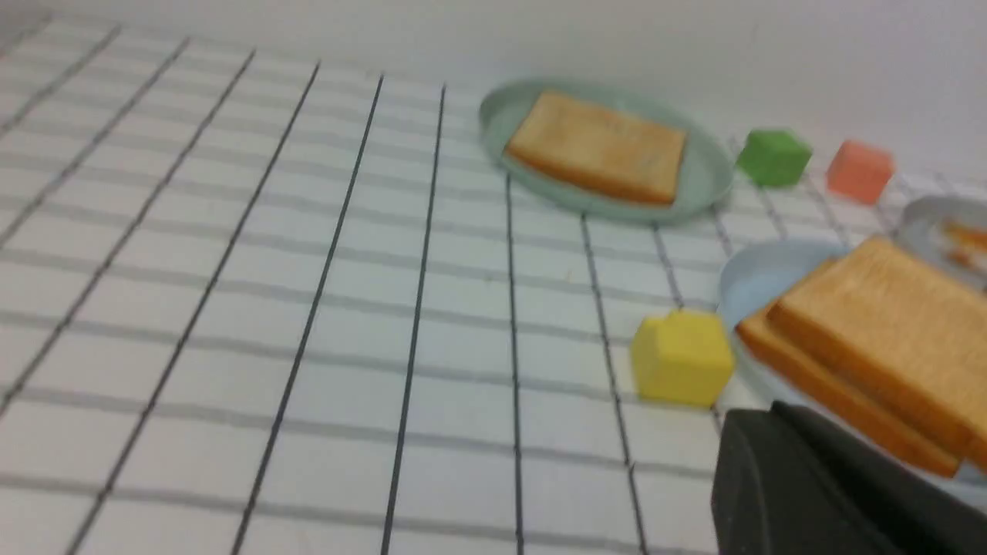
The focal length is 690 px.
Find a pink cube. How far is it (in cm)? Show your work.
Position in the image: (861, 168)
Opposite edges: (851, 197), (870, 146)
Span in the image = sqrt((870 - 851)**2 + (197 - 146)**2) = 54 px
Physical span ~ 4.2 cm
Depth = focal length * physical span / span in the image = 690 * 4.2 / 54 = 53.7 cm
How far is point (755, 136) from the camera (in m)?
0.537
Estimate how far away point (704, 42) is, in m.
0.561
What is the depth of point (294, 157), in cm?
45.6
